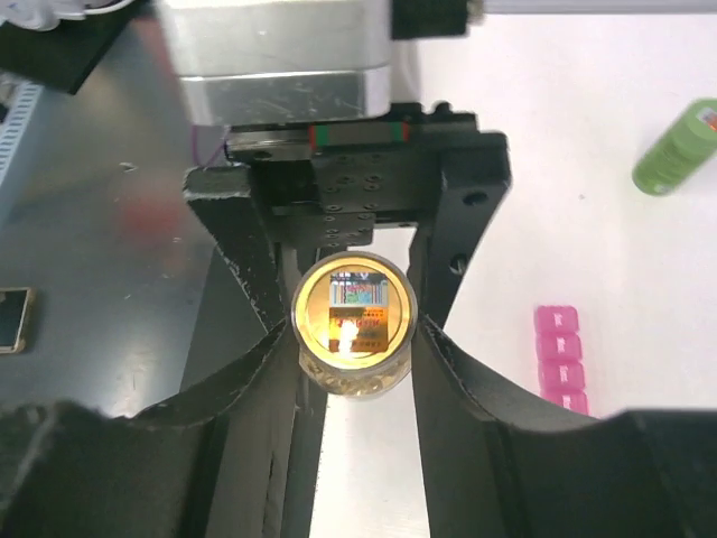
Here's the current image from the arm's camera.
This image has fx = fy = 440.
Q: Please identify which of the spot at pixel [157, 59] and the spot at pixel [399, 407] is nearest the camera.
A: the spot at pixel [399, 407]
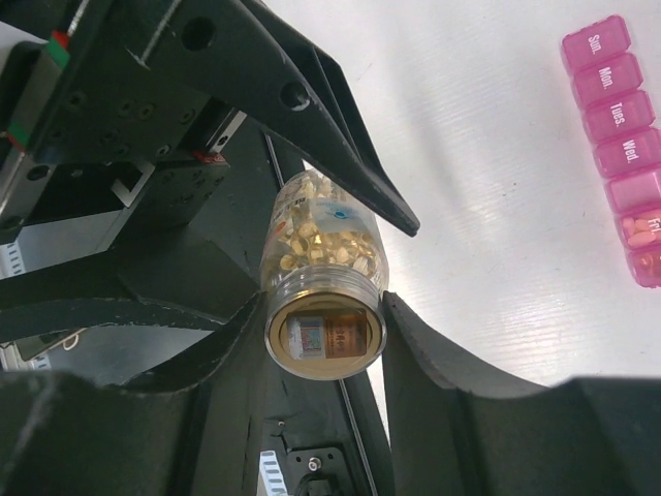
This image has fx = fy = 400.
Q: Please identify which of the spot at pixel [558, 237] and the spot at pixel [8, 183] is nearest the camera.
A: the spot at pixel [8, 183]
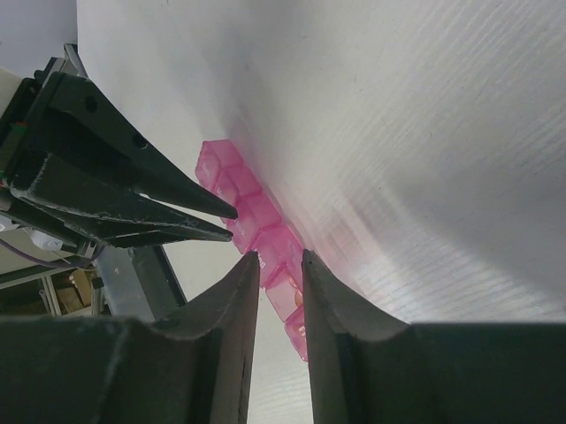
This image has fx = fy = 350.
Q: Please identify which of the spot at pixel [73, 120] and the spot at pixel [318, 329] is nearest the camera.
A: the spot at pixel [318, 329]
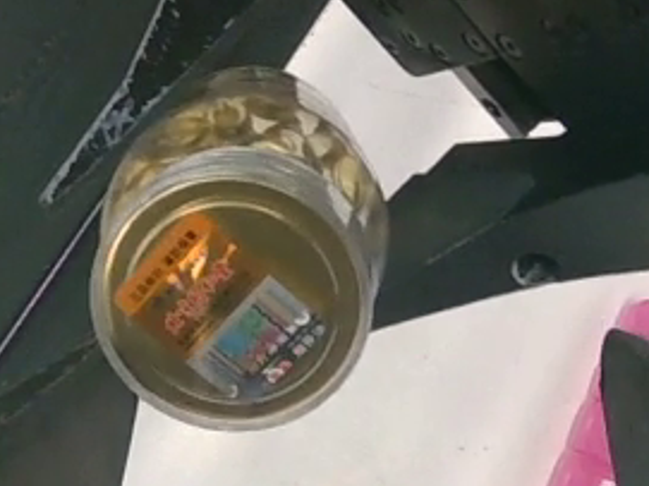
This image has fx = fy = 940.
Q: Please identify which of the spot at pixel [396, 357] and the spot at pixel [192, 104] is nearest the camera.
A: the spot at pixel [192, 104]
